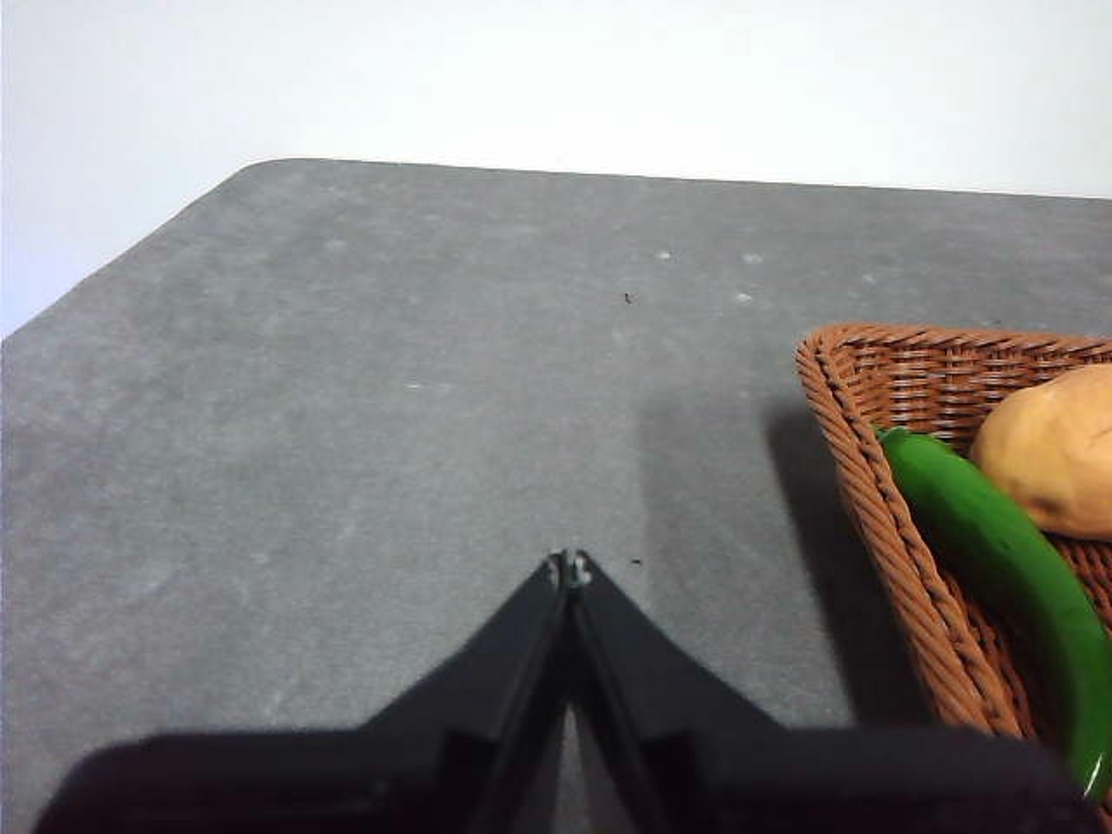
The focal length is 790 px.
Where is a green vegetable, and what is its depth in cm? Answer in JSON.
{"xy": [1008, 582], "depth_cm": 25.4}
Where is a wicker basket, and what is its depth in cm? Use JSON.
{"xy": [869, 452], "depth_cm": 26.6}
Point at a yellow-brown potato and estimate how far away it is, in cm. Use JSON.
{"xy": [1052, 449], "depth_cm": 28.7}
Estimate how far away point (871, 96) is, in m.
0.69
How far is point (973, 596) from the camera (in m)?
0.27
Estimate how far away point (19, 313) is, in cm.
79.5
